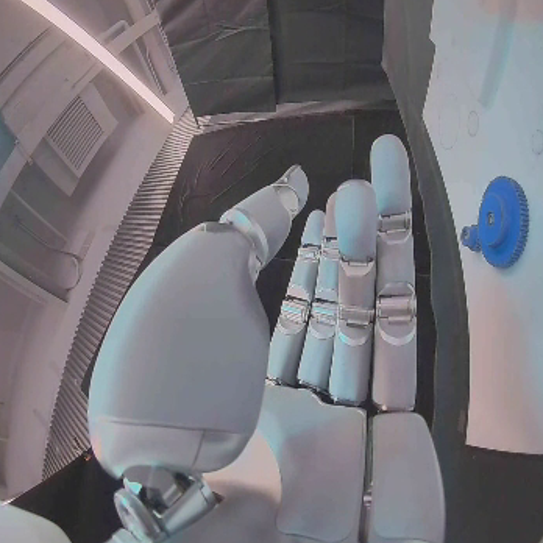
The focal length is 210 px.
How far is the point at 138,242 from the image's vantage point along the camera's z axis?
1563 mm

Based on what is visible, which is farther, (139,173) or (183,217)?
(139,173)

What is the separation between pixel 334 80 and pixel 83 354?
2346 millimetres

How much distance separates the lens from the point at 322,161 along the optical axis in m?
1.079

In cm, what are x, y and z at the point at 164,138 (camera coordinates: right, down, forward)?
(-118.1, -119.5, 201.2)

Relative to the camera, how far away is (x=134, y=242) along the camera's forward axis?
1575 millimetres

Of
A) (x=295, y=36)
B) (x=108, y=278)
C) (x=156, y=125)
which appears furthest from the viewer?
(x=156, y=125)

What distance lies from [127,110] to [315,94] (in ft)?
7.474

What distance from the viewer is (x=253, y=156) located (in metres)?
1.290

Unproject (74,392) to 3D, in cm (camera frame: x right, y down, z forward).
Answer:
(-129.8, 67.1, 95.7)

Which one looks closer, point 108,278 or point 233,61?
point 233,61

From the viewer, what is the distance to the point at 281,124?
1.311 meters

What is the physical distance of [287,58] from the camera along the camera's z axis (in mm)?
1017

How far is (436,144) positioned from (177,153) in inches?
80.93

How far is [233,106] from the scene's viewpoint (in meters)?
1.319

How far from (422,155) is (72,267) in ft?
8.601

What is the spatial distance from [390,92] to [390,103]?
2.59 inches

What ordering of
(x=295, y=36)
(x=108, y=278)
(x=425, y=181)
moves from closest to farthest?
(x=425, y=181) < (x=295, y=36) < (x=108, y=278)

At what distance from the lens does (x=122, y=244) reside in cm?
162.6

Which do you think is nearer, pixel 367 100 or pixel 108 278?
pixel 367 100

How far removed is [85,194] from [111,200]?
0.414m

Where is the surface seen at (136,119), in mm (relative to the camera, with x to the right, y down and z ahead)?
(-1608, -1471, 1989)

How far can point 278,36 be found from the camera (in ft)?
2.984
